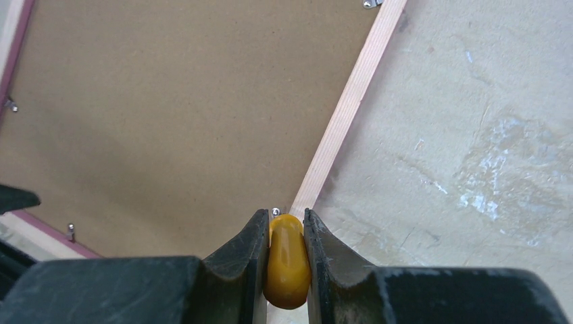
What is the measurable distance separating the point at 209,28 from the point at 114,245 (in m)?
0.21

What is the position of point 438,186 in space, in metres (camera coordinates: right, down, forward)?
(0.112, 0.016, 0.222)

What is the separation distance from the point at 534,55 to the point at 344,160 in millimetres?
152

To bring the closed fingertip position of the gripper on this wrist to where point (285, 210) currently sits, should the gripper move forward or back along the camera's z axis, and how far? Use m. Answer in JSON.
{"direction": "forward", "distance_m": 0.088}

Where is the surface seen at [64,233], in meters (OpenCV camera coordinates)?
(-0.221, 0.065, 0.282)

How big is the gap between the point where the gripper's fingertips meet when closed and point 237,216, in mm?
107

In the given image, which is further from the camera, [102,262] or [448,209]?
[448,209]

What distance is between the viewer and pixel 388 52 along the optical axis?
8.84 inches

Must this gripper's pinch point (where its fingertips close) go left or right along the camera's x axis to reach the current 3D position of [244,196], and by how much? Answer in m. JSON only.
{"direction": "left", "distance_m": 0.037}

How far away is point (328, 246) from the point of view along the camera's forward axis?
9.3 cm

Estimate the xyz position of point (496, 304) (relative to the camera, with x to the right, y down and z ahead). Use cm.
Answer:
(2.2, 1.5, 3.1)

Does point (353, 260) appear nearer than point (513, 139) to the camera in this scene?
Yes

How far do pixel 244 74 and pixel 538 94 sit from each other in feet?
0.71

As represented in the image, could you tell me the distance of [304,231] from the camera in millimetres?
116

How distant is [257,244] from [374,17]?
19.6 cm

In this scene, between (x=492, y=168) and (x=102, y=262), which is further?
(x=492, y=168)

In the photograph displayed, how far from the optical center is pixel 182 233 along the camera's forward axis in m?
0.26

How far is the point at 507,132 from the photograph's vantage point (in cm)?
21.1

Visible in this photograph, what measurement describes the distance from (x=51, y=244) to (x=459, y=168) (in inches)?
14.40

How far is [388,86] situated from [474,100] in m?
0.06

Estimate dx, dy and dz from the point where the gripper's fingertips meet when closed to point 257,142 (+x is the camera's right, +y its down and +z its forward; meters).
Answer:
(-0.026, -0.045, 0.090)

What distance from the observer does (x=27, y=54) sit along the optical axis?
0.28 meters

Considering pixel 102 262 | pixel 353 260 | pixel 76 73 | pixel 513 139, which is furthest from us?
pixel 76 73

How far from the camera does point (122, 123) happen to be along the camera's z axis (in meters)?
0.26

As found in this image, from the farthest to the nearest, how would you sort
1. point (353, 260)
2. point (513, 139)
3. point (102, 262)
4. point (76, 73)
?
point (76, 73) → point (513, 139) → point (353, 260) → point (102, 262)

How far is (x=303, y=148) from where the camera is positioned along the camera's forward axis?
0.23 m

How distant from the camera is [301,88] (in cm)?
22.9
